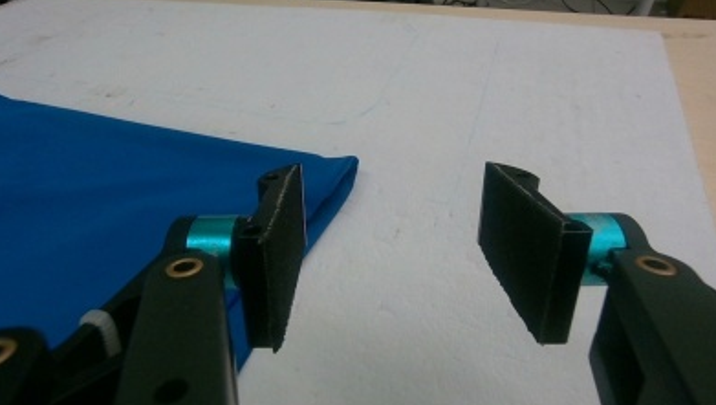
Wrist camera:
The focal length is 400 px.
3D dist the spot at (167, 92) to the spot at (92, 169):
10.3 cm
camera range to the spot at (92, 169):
25.4 cm
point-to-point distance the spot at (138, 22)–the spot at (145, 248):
37.2 cm
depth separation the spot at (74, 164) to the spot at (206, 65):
9.9 cm
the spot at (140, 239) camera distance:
20.9 cm
